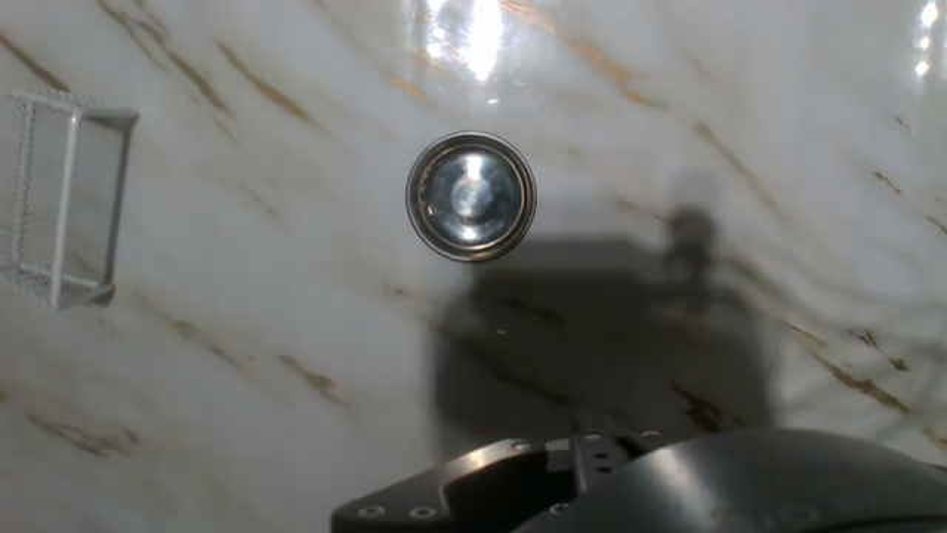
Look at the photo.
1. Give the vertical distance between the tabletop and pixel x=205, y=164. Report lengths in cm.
0.0 cm
